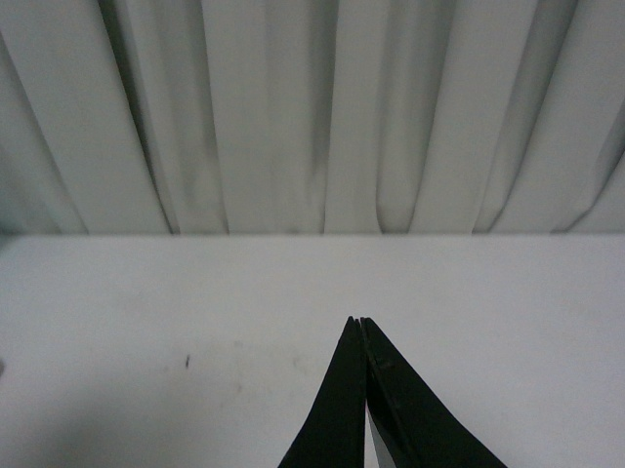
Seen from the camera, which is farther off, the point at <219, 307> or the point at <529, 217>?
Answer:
Between the point at <219, 307> and the point at <529, 217>, the one lying at greater depth is the point at <529, 217>.
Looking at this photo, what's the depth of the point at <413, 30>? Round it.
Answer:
The point at <413, 30> lies at roughly 41 cm from the camera.
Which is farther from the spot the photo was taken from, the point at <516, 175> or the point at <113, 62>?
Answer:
Of the point at <516, 175> and the point at <113, 62>, the one with the larger depth is the point at <516, 175>.
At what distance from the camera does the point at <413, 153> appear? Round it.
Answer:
From the viewpoint of this photo, the point at <413, 153> is 50 cm away.
